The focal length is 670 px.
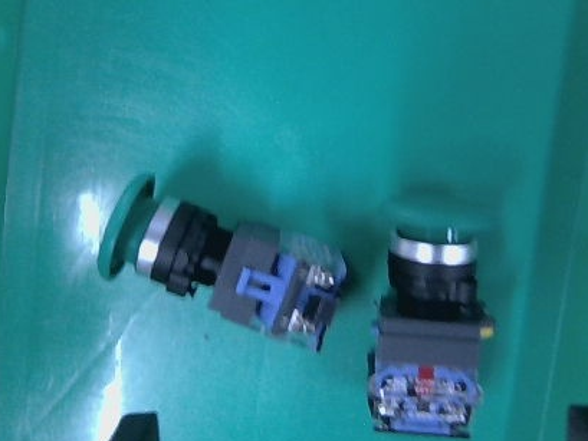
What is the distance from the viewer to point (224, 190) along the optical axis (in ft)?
0.807

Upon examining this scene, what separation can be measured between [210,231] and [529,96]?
0.392 feet

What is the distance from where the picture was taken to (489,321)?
0.708 ft

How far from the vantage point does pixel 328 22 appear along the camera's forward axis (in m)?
0.233

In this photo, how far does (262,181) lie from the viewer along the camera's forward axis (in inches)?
9.60

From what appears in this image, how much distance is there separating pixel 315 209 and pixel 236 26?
0.071 m

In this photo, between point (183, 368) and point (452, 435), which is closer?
point (452, 435)

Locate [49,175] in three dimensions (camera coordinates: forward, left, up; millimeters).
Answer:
(252, 91, 17)

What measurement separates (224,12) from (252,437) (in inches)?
6.22

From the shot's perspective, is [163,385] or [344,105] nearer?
[344,105]

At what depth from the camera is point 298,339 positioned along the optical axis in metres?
0.227

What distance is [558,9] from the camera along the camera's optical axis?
223 millimetres

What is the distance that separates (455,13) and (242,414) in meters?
0.166

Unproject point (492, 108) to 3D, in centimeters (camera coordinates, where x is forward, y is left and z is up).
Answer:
(23.1, -6.9, 3.9)

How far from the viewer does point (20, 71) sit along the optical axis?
0.246 metres

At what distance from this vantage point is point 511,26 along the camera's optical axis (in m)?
0.226

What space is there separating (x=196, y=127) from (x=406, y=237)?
0.285 ft

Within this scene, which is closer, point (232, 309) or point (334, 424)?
point (232, 309)

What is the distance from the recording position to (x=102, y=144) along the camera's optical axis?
24.8 cm

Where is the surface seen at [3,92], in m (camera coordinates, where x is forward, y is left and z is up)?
(0.245, 0.106, 0.047)

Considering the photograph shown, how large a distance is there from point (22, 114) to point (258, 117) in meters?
0.088
